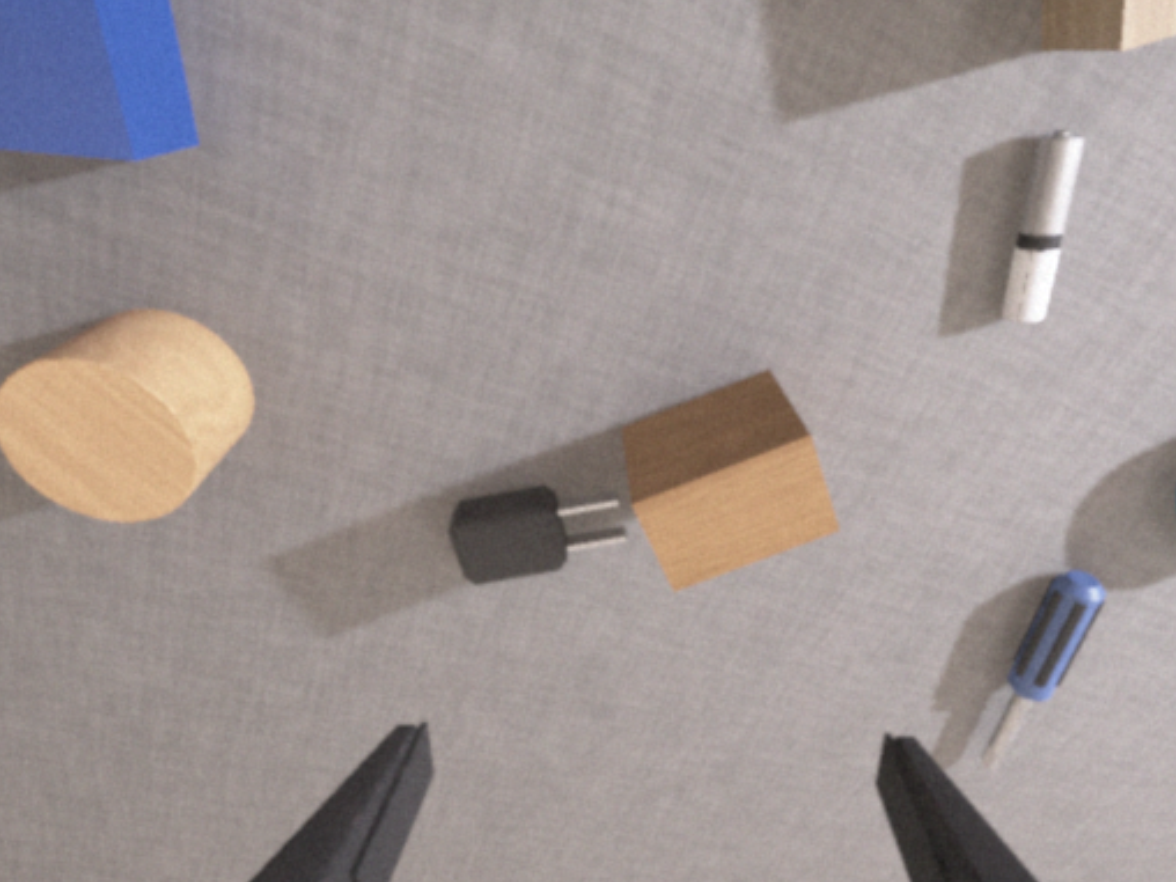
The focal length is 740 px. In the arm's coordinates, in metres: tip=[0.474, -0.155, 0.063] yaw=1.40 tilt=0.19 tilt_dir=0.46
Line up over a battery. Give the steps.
Battery: at (1042, 225)
Where the gripper would land: (613, 404)
Gap right in the image ≈ 0.107 m
Gap up in the image ≈ 0.050 m
Image right, in the arm's axes = (cos(yaw), sin(yaw)) = (cos(1.40), sin(1.40)) = (0.170, 0.985)
Image up, in the arm's axes = (-sin(yaw), cos(yaw)) = (-0.985, 0.170)
Move = gap right × image right + gap up × image up = 0.107 × (0.170, 0.985) + 0.050 × (-0.985, 0.170) = (-0.031, 0.114) m
New position = tip + move = (0.474, -0.155) + (-0.031, 0.114) = (0.443, -0.041) m
Length of the move = √((-0.031)² + 0.114²) = 0.118 m
Lined up to begin with (within 0.02 m)? 0.118 ≥ 0.02, so no
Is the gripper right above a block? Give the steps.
Block: at (725, 480)
Where the gripper would land: (613, 404)
Gap right in the image ≈ 0.025 m
Gap up in the image ≈ -0.001 m
Image right, in the arm's axes = (cos(yaw), sin(yaw)) = (cos(1.40), sin(1.40)) = (0.170, 0.985)
Image up, in the arm's axes = (-sin(yaw), cos(yaw)) = (-0.985, 0.170)
Move = gap right × image right + gap up × image up = 0.025 × (0.170, 0.985) + (-0.001) × (-0.985, 0.170) = (0.005, 0.024) m
New position = tip + move = (0.474, -0.155) + (0.005, 0.024) = (0.479, -0.131) m
Length of the move = √(0.005² + 0.024²) = 0.025 m
Lined up (within 0.02 m)? 0.025 ≥ 0.02, so no
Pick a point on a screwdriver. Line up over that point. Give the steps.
Screwdriver: at (1047, 653)
Where the gripper would land: (613, 404)
Gap right in the image ≈ 0.151 m
Gap up in the image ≈ -0.092 m
Image right, in the arm's axes = (cos(yaw), sin(yaw)) = (cos(1.40), sin(1.40)) = (0.170, 0.985)
Image up, in the arm's axes = (-sin(yaw), cos(yaw)) = (-0.985, 0.170)
Move = gap right × image right + gap up × image up = 0.151 × (0.170, 0.985) + (-0.092) × (-0.985, 0.170) = (0.116, 0.133) m
New position = tip + move = (0.474, -0.155) + (0.116, 0.133) = (0.590, -0.022) m
Length of the move = √(0.116² + 0.133²) = 0.176 m
Lined up to begin with (within 0.02 m)? 0.176 ≥ 0.02, so no
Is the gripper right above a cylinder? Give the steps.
Cylinder: at (123, 415)
Where the gripper would land: (613, 404)
Gap right in the image ≈ -0.108 m
Gap up in the image ≈ 0.016 m
Image right, in the arm's axes = (cos(yaw), sin(yaw)) = (cos(1.40), sin(1.40)) = (0.170, 0.985)
Image up, in the arm's axes = (-sin(yaw), cos(yaw)) = (-0.985, 0.170)
Move = gap right × image right + gap up × image up = -0.108 × (0.170, 0.985) + 0.016 × (-0.985, 0.170) = (-0.034, -0.104) m
New position = tip + move = (0.474, -0.155) + (-0.034, -0.104) = (0.440, -0.259) m
Length of the move = √((-0.034)² + (-0.104)²) = 0.109 m
Lined up (within 0.02 m)? 0.109 ≥ 0.02, so no
